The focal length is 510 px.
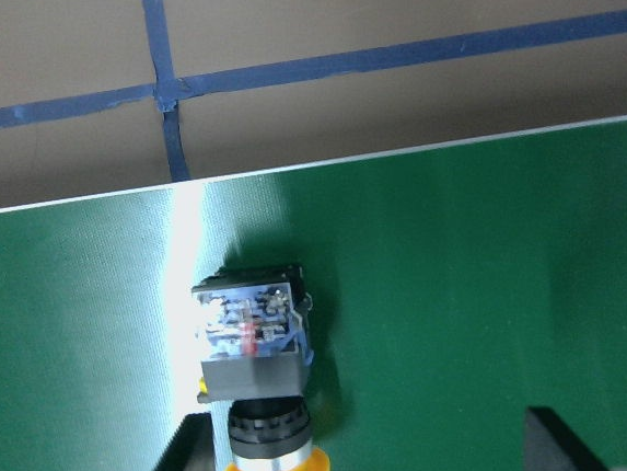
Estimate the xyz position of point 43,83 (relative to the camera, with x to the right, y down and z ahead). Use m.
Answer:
(-0.135, -0.076, 0.258)

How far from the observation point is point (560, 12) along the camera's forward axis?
0.747 feet

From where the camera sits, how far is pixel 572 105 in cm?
23.4

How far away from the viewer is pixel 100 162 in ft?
0.859

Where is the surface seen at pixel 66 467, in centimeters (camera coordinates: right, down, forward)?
(-10.2, 9.5, 21.1)

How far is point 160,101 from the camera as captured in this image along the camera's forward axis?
0.253 m

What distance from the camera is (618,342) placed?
0.183m

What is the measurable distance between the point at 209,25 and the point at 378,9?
0.263 feet

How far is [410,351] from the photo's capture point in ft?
0.627

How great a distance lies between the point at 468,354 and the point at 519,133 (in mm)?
82

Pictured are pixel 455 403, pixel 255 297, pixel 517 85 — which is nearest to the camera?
pixel 255 297

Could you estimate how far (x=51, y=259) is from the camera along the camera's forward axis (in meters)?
0.199

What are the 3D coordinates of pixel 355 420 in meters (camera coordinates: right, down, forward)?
(0.016, 0.072, 0.197)

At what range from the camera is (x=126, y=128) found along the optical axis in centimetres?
25.7

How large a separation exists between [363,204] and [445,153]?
34mm

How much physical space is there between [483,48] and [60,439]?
250mm

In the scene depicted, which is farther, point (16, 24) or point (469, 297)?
point (16, 24)

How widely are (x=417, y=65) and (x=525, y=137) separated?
3.25 inches

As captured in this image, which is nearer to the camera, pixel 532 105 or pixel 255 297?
pixel 255 297

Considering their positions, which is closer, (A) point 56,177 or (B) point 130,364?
(B) point 130,364

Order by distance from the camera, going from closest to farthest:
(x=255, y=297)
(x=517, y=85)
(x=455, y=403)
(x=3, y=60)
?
(x=255, y=297), (x=455, y=403), (x=517, y=85), (x=3, y=60)

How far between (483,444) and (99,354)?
6.06 inches

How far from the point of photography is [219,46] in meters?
0.246
